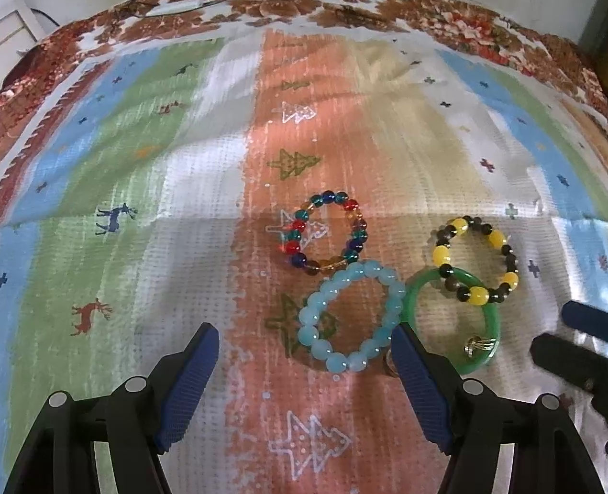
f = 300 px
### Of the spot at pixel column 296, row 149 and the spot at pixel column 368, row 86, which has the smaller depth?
the spot at pixel column 296, row 149

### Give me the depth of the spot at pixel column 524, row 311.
0.169 m

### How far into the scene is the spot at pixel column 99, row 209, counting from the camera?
0.198 m

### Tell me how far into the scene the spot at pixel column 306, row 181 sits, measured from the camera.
0.224 m

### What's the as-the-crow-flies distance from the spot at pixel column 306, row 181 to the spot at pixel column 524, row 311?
0.196 m

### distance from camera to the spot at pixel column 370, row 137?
0.256 m

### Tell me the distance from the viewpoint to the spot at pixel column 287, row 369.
0.148 m

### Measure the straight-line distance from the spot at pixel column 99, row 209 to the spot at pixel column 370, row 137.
0.247 m

